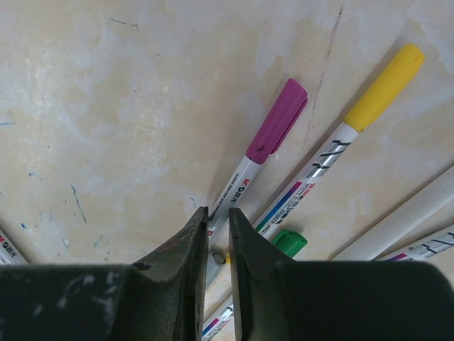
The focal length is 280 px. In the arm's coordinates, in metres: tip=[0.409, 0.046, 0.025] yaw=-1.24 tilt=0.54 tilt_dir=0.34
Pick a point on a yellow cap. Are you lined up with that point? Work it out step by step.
Yellow cap: at (407, 62)
Spot straight below the gripper: (220, 205)
Offset right in the picture ≈ 0.083 m
Offset up in the picture ≈ 0.075 m
Picture right, in the arm's axes = (cos(yaw), sin(yaw)) = (cos(-1.24), sin(-1.24)) = (0.325, -0.946)
Picture up, in the arm's axes = (-sin(yaw), cos(yaw)) = (0.946, 0.325)
Move = offset right × picture right + offset up × picture up = 0.083 × (0.325, -0.946) + 0.075 × (0.946, 0.325) = (0.098, -0.054) m
Target = tip + move = (0.409, 0.046) + (0.098, -0.054) = (0.507, -0.008) m
Length of the move = √(0.098² + (-0.054)²) = 0.112 m
Lined up (within 0.02 m)? 0.112 ≥ 0.02, so no
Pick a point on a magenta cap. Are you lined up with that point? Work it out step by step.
Magenta cap: at (291, 102)
Spot straight below the gripper: (220, 205)
Offset right in the picture ≈ 0.033 m
Offset up in the picture ≈ 0.056 m
Picture right, in the arm's axes = (cos(yaw), sin(yaw)) = (cos(-1.24), sin(-1.24)) = (0.325, -0.946)
Picture up, in the arm's axes = (-sin(yaw), cos(yaw)) = (0.946, 0.325)
Move = offset right × picture right + offset up × picture up = 0.033 × (0.325, -0.946) + 0.056 × (0.946, 0.325) = (0.064, -0.013) m
Target = tip + move = (0.409, 0.046) + (0.064, -0.013) = (0.473, 0.033) m
Length of the move = √(0.064² + (-0.013)²) = 0.065 m
Lined up (within 0.02 m)? 0.065 ≥ 0.02, so no
